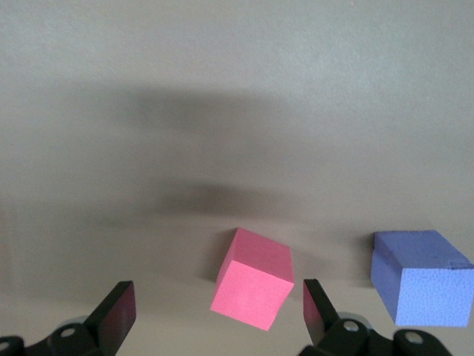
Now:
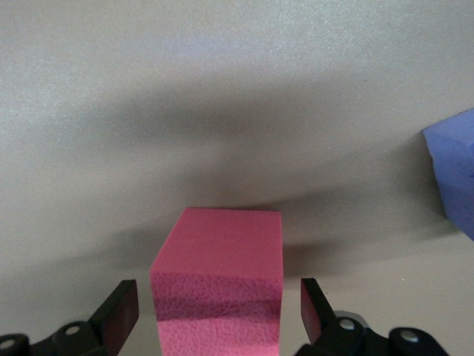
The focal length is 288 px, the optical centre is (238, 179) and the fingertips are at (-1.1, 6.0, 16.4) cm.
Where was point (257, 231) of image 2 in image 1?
[281, 255]
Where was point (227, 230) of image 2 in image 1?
[266, 249]
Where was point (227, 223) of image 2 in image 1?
[265, 245]
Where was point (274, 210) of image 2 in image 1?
[287, 245]
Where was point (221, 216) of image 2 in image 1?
[261, 240]
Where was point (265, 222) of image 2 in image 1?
[283, 250]
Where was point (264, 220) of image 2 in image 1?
[282, 249]
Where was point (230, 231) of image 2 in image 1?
[268, 250]
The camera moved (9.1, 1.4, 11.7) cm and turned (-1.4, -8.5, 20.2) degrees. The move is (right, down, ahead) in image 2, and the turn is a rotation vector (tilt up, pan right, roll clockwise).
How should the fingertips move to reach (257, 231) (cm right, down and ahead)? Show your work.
Match in image 1: (281, 255)
Lens distortion: small
Corrected for the turn = (281, 255) rotated by (1.4, 8.5, -20.2) degrees = (348, 223)
Shift in x = 348 − 257 = 91 px
Pixels from centre = 348 − 238 = 110 px
Depth = (focal length × move right − pixels from centre × move ahead) / shift = (288 × 9.1 − 110 × 11.7) / 91 = (2620.8 − 1287) / 91 = 1333.8 / 91 = 14.7 cm
Right of the camera = (x − centre x) × depth / focal length = (257 − 238) × 14.7 / 288 = 1.0 cm
Down from the camera = (y − centre y) × depth / focal length = (231 − 179) × 14.7 / 288 = 2.7 cm
From the fingertips = (right, down, depth) − fingertips = (1.0, 2.7, 14.7) − (-1.1, 6.0, 16.4) = (2.1, -3.3, -1.7) cm
Between the fingers? no
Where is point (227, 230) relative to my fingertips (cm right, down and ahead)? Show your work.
Match in image 1: (266, 249)
Lens distortion: small
Corrected for the turn = (266, 249) rotated by (1.4, 8.5, -20.2) degrees = (331, 222)
Shift in x = 331 − 227 = 104 px
Pixels from centre = 331 − 238 = 93 px
Depth = (focal length × move right − pixels from centre × move ahead) / shift = (288 × 9.1 − 93 × 11.7) / 104 = (2620.8 − 1088.1) / 104 = 1532.7 / 104 = 14.7 cm
Right of the camera = (x − centre x) × depth / focal length = (227 − 238) × 14.7 / 288 = -0.6 cm
Down from the camera = (y − centre y) × depth / focal length = (230 − 179) × 14.7 / 288 = 2.6 cm
From the fingertips = (right, down, depth) − fingertips = (-0.6, 2.6, 14.7) − (-1.1, 6.0, 16.4) = (0.5, -3.4, -1.7) cm
Between the fingers? no
